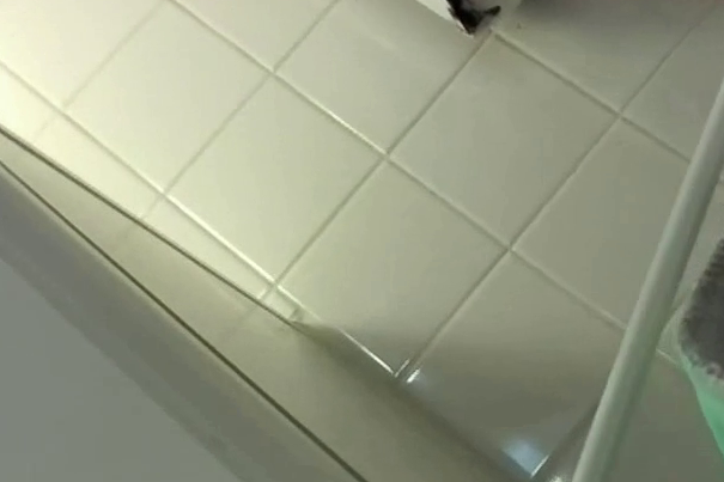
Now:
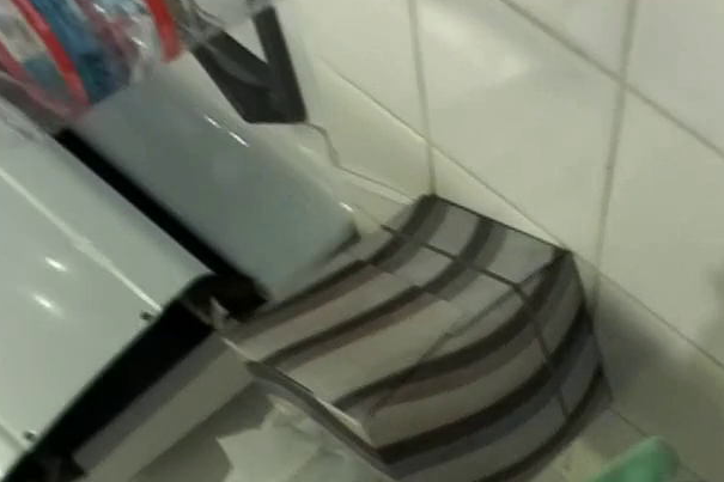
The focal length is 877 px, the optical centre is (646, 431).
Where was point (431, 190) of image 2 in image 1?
out of view
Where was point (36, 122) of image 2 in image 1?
out of view
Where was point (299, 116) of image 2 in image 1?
out of view
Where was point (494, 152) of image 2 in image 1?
out of view
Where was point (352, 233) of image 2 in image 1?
out of view
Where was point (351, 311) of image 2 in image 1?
out of view
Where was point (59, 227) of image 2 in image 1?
out of view
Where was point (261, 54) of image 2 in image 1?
out of view
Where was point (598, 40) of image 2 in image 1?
out of view
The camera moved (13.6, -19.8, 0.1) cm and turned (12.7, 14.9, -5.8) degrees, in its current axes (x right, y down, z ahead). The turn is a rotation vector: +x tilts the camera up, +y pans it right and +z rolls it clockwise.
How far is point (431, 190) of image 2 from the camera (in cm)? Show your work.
Same point in image 1: out of view, so can't triangulate
Estimated depth ≈ 48.4 cm
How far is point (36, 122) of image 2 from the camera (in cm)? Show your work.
Same point in image 1: out of view, so can't triangulate
Estimated depth ≈ 29.4 cm
